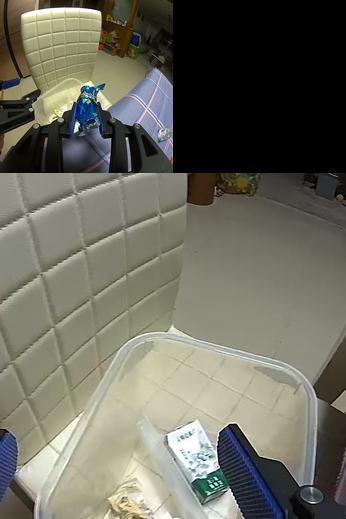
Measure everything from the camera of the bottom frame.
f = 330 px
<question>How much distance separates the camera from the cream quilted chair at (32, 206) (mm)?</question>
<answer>Approximately 251 mm.</answer>
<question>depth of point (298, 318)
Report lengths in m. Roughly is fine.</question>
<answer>Approximately 1.43 m.</answer>
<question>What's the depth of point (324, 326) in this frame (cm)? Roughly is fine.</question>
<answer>Approximately 142 cm.</answer>
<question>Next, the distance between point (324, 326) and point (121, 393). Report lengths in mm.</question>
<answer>Approximately 1313 mm.</answer>
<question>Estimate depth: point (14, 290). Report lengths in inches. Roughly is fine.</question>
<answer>Approximately 11 in.</answer>
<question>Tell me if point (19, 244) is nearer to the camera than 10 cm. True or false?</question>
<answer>False.</answer>
